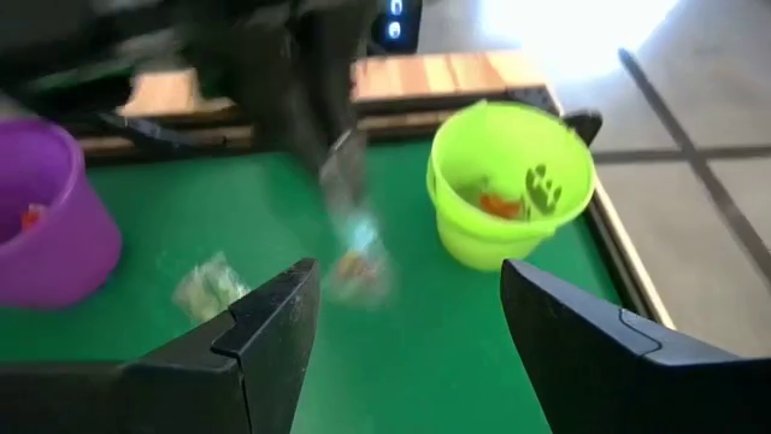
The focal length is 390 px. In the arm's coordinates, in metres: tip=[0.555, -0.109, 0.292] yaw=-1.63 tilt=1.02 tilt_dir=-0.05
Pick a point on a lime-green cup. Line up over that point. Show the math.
Lime-green cup: pixel (507, 146)
Going straight down, the gripper lands: below the image
Offset right in the image ≈ 0.120 m
Offset up in the image ≈ 0.272 m
Image right, in the arm's axes = (cos(yaw), sin(yaw)) = (cos(-1.63), sin(-1.63)) = (-0.059, -0.998)
Image up, in the arm's axes = (-sin(yaw), cos(yaw)) = (0.998, -0.059)
Move = offset right * image right + offset up * image up = 0.120 * (-0.059, -0.998) + 0.272 * (0.998, -0.059) = (0.264, -0.136) m
New position = tip + move = (0.555, -0.109) + (0.264, -0.136) = (0.819, -0.245) m
Length of the move = sqrt(0.264^2 + (-0.136)^2) = 0.297 m
Lined up to begin with (within 0.02 m)? 0.297 >= 0.02, so no
